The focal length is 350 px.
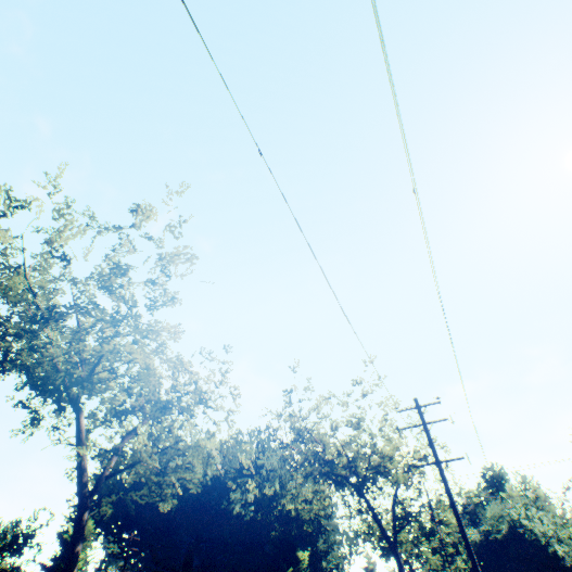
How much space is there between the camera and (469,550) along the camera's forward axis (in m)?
12.1

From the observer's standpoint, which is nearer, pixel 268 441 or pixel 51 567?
pixel 51 567

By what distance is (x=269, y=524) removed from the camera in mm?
54425

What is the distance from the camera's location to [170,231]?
17.1 meters

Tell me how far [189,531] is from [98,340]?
58.6m

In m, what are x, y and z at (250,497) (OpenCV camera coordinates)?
(-6.14, 35.45, 55.03)

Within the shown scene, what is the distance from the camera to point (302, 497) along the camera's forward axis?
59327 millimetres

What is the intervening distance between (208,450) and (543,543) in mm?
56316

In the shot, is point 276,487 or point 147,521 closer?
point 147,521

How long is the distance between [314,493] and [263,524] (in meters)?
9.43

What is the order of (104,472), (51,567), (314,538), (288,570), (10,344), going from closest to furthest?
(10,344) < (104,472) < (51,567) < (288,570) < (314,538)

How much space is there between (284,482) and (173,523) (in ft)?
64.0

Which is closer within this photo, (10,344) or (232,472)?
(10,344)

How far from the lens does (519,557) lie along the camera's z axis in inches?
2002

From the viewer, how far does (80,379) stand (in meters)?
15.2

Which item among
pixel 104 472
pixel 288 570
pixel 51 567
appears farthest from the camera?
pixel 288 570

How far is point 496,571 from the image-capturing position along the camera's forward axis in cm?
5310

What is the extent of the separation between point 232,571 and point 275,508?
43.2 feet

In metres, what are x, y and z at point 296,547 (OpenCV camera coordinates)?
(1.72, 46.42, 58.26)

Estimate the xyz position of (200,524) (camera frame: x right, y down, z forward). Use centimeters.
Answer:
(-1491, 4129, 5603)

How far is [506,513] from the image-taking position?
55432 millimetres

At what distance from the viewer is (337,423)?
41666 mm

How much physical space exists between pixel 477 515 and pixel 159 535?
64688 mm
